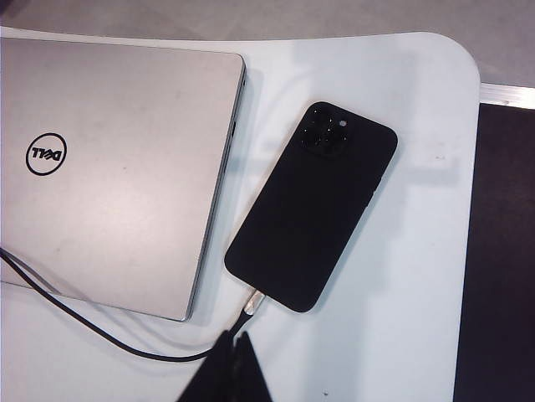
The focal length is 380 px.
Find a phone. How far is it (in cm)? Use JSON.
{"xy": [285, 250], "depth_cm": 29.0}
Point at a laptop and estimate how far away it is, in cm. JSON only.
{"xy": [118, 131], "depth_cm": 33.5}
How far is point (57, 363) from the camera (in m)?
0.312
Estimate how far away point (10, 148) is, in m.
0.349
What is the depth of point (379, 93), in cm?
32.4
